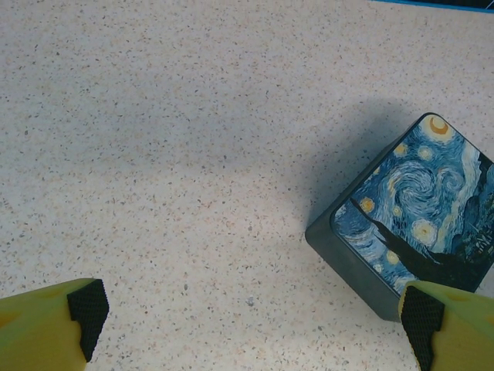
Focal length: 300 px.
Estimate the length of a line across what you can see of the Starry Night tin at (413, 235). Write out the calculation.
True size ≈ 18.2 cm
Endpoints: (357, 292), (489, 160)
Apparent size = √((489 − 357)² + (292 − 160)²) = 187 px
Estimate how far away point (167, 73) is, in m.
0.362
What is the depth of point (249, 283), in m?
0.296
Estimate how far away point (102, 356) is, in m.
0.260
